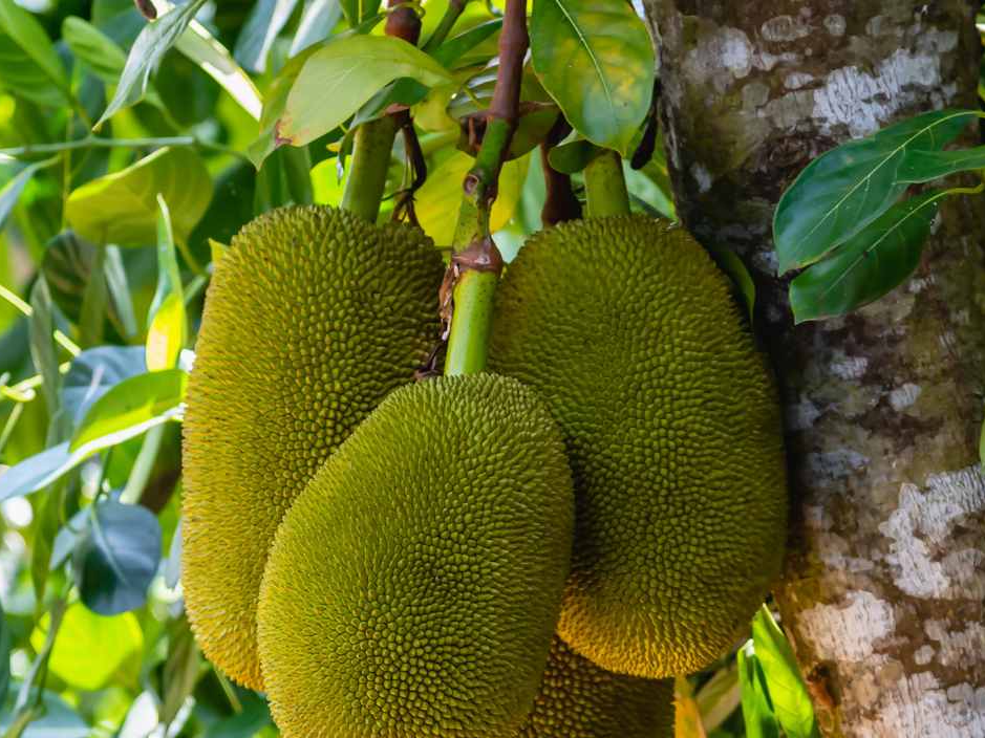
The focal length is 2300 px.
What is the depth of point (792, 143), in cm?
167.0
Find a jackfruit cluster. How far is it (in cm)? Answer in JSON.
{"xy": [477, 532], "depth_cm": 156.7}
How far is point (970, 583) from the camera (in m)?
1.616
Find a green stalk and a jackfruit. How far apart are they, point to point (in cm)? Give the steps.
Green stalk: pixel (368, 168), depth: about 181.3 cm
Jackfruit: pixel (288, 391), depth: about 171.4 cm
Offset in the image plane: about 19.3 cm
Depth offset = 181.3 - 171.4 = 9.9 cm
Distance = sqrt(offset in the image plane^2 + depth offset^2) = sqrt(19.3^2 + 9.9^2) = 21.7 cm
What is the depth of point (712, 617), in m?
1.623
